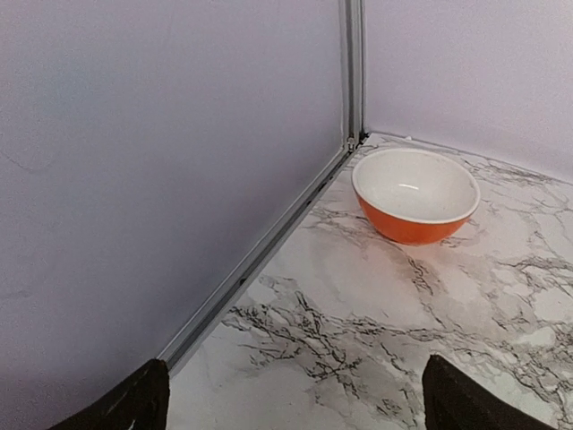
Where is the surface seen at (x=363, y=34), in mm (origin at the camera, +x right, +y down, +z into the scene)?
(111, -288, 398)

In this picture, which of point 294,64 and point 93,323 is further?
point 294,64

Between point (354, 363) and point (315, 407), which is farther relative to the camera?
point (354, 363)

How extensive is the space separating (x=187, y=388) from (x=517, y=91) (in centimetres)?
52.1

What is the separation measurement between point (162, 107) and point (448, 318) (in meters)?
0.267

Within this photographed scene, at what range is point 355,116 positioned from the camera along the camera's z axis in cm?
47.9

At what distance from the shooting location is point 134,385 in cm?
7.2

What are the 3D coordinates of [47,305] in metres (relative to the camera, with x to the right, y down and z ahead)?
(-0.162, 0.056, 0.150)

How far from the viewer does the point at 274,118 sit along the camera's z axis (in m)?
0.318

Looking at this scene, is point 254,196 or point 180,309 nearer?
point 180,309

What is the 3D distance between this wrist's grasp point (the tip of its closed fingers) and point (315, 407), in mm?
102

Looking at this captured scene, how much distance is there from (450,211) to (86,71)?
30.6 cm

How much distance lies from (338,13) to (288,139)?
0.221m

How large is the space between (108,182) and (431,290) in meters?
0.258

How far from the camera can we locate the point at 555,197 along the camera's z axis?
296 millimetres

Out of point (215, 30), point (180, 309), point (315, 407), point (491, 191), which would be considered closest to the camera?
point (315, 407)

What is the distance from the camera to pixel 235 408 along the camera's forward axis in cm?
17.2

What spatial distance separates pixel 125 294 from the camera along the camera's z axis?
209 mm

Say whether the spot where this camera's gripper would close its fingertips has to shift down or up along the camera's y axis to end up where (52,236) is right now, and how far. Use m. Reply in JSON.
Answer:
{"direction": "up", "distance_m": 0.043}

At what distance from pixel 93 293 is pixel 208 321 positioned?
0.401 feet

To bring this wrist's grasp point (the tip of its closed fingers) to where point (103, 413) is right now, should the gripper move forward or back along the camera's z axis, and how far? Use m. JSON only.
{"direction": "back", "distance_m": 0.036}

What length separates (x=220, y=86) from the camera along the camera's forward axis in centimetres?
23.9

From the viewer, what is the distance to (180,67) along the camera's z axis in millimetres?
197

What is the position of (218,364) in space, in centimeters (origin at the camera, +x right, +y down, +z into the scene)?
(-5.3, 10.4, 19.9)

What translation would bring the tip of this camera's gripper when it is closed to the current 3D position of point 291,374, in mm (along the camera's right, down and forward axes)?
(-1, 52, 96)

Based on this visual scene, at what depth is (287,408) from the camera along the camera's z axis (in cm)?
17.0

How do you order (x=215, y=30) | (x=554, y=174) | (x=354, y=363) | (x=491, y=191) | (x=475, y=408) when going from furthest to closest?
(x=554, y=174)
(x=491, y=191)
(x=215, y=30)
(x=354, y=363)
(x=475, y=408)
